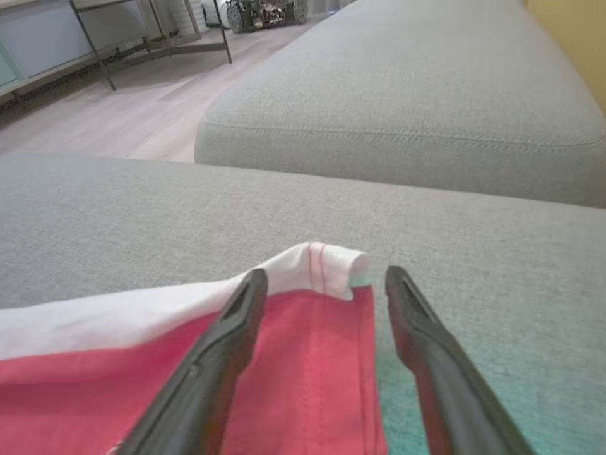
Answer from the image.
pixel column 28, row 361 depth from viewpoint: 107 mm.
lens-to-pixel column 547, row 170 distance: 316 mm.
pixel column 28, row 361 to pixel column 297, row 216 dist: 138 mm.
